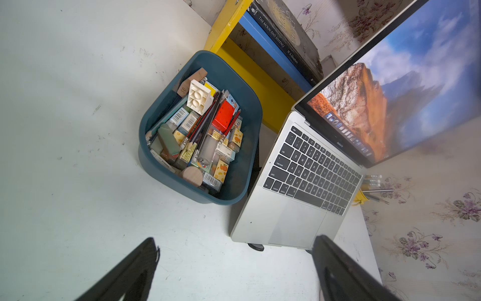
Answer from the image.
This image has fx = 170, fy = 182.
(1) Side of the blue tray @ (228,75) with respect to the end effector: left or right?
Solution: left
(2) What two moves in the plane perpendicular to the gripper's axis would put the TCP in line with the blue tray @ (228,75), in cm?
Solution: 1.8 cm to the left, 5.7 cm up
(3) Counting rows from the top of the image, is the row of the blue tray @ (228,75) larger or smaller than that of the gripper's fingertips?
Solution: smaller
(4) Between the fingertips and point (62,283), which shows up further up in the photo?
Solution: the fingertips
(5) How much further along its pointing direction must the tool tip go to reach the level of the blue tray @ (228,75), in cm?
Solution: 30.7 cm
